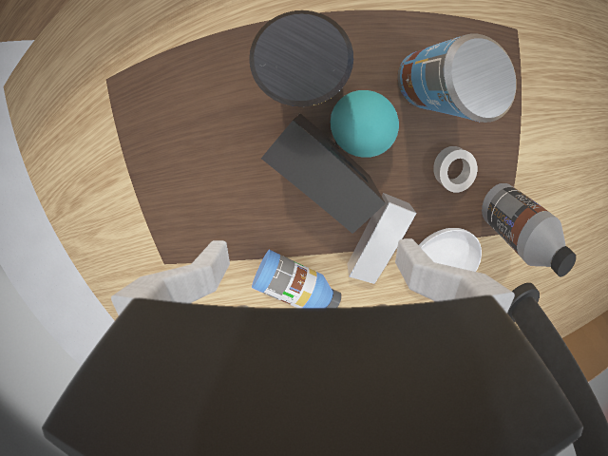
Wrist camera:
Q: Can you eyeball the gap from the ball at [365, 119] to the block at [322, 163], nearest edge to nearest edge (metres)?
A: ~0.004 m
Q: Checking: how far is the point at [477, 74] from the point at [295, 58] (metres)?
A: ~0.122 m
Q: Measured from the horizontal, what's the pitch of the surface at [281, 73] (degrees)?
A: ~0 deg
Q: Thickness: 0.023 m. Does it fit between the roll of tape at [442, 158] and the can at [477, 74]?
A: Yes
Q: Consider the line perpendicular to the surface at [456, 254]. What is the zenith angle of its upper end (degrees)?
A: ~0 deg
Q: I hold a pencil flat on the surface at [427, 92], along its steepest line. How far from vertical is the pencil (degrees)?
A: ~0 deg
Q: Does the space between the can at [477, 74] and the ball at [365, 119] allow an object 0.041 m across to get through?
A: No
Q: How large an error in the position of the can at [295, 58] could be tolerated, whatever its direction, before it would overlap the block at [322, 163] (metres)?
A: ~0.013 m
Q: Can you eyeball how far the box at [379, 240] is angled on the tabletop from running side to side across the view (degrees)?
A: ~71 deg
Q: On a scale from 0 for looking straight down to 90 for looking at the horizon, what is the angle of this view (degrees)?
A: ~29 deg
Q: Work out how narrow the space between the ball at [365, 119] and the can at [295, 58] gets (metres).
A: ~0.010 m
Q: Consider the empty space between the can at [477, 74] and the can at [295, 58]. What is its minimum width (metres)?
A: ~0.062 m
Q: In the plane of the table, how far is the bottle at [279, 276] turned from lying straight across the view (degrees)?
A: ~28 deg
